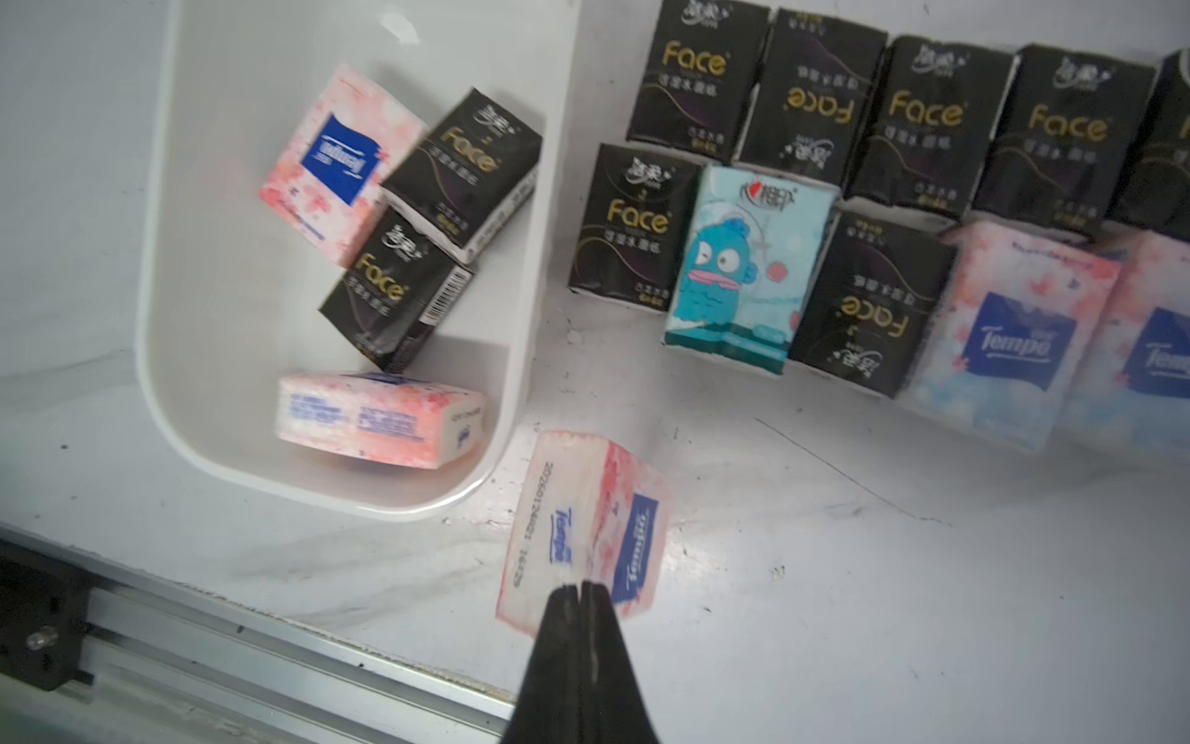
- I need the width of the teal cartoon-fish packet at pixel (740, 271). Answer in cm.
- ~5 centimeters
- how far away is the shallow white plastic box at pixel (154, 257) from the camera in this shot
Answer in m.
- ~0.18 meters
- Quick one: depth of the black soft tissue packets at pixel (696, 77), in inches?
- ~7 inches
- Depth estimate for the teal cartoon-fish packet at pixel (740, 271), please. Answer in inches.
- ~7 inches
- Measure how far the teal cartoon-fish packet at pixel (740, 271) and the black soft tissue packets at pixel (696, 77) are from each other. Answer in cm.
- ~8 centimeters
